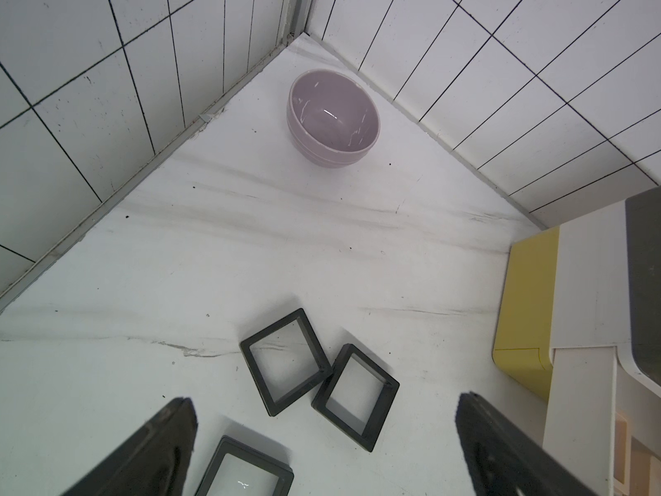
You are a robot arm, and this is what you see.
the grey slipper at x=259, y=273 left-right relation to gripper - No grey slipper visible.
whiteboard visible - Nope.
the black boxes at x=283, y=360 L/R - Left.
